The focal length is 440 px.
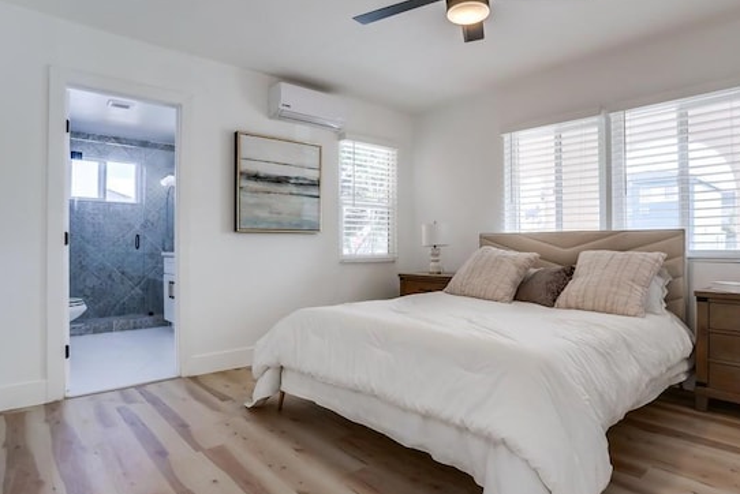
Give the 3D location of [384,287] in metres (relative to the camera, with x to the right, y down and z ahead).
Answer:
(0.16, 0.45, 4.89)

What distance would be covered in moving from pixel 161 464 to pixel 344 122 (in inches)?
127

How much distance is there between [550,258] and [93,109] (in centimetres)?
469

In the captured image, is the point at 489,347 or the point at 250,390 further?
the point at 250,390

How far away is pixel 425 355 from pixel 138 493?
1.31 metres

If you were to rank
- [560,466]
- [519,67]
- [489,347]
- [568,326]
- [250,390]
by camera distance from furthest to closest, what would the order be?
[519,67] → [250,390] → [568,326] → [489,347] → [560,466]

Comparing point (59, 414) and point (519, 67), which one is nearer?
point (59, 414)

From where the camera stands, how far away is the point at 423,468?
202 cm

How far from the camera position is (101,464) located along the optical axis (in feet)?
6.88

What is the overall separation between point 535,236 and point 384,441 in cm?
225

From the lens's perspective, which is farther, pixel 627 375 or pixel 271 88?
pixel 271 88

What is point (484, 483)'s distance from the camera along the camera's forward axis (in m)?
1.59

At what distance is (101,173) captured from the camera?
5694mm

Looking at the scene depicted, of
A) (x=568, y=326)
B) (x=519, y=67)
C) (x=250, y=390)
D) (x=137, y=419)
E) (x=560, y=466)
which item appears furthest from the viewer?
(x=519, y=67)

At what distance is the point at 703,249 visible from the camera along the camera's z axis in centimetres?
301

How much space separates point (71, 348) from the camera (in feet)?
14.8

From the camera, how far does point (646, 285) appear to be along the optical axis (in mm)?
2653

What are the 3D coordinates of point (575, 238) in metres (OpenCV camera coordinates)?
(1.65, -0.07, 3.48)

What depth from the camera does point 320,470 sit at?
202 cm

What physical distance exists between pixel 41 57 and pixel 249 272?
201 centimetres

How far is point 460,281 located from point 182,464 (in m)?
2.20

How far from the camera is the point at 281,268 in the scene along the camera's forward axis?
409cm

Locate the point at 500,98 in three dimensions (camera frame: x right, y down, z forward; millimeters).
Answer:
(1249, -1413, 4227)
